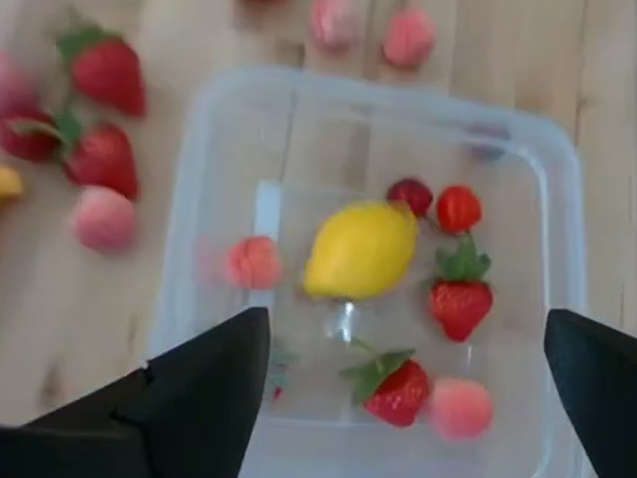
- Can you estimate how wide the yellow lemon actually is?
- 0.047 m
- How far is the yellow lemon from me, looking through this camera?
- 0.217 m
